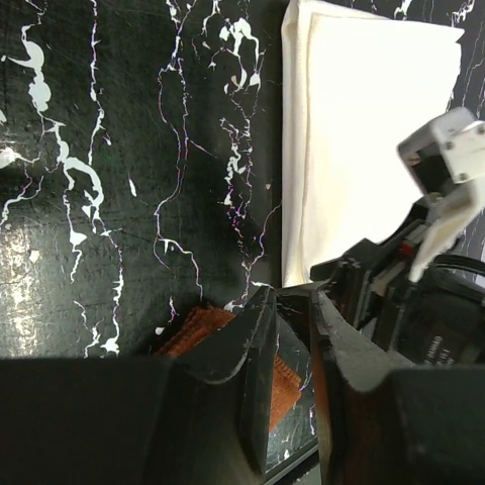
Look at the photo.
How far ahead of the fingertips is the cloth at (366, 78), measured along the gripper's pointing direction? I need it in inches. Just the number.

9.7

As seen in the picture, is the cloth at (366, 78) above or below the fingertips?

above

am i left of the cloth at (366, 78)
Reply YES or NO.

YES

